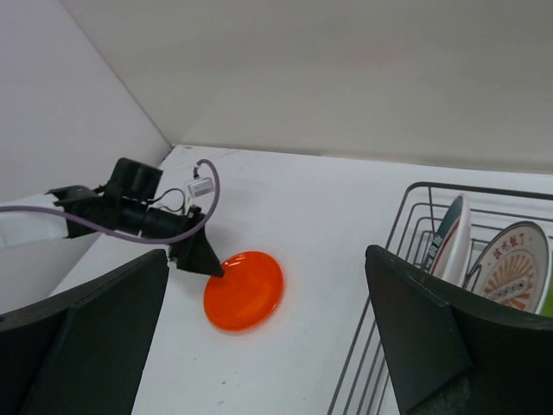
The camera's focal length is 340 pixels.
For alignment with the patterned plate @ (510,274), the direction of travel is right.
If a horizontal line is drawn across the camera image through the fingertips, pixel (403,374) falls below it.
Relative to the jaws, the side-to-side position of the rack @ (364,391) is 11.7 centimetres to the right.
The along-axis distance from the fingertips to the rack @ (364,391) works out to 2.1 centimetres.
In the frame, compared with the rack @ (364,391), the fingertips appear higher.
